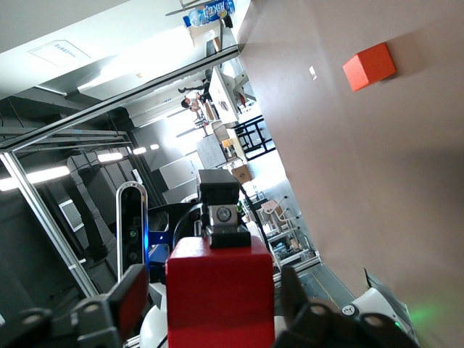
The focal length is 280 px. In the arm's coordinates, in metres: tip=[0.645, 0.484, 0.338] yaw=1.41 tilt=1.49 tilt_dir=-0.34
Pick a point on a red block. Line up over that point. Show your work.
Red block: at (220, 291)
Where the gripper would land: (215, 277)
Error right in the image ≈ 0.008 m
Error up in the image ≈ 0.003 m
Image right, in the arm's axes = (cos(yaw), sin(yaw)) = (cos(1.41), sin(1.41)) = (0.160, 0.987)
Image up, in the arm's axes = (-sin(yaw), cos(yaw)) = (-0.987, 0.160)
Move = error right × image right + error up × image up = 0.008 × (0.160, 0.987) + 0.003 × (-0.987, 0.160) = (-0.002, 0.008) m
New position = tip + move = (0.645, 0.484) + (-0.002, 0.008) = (0.643, 0.492) m
Distance to move = √((-0.002)² + 0.008²) = 0.008 m
Lined up to begin with (within 0.02 m)? 0.008 < 0.02, so yes
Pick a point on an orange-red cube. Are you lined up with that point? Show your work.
Orange-red cube: at (369, 65)
Where the gripper would land: (215, 277)
Error right in the image ≈ -0.136 m (measured in the arm's xy plane; from this camera angle, the point appears right of the landing spot)
Error up in the image ≈ -0.240 m (measured in the arm's xy plane; from this camera angle, the point appears above the landing spot)
Image right, in the arm's axes = (cos(yaw), sin(yaw)) = (cos(1.41), sin(1.41)) = (0.160, 0.987)
Image up, in the arm's axes = (-sin(yaw), cos(yaw)) = (-0.987, 0.160)
Move = error right × image right + error up × image up = -0.136 × (0.160, 0.987) + (-0.240) × (-0.987, 0.160) = (0.215, -0.173) m
New position = tip + move = (0.645, 0.484) + (0.215, -0.173) = (0.860, 0.311) m
Distance to move = √(0.215² + (-0.173)²) = 0.276 m
Lined up (within 0.02 m)? 0.276 ≥ 0.02, so no
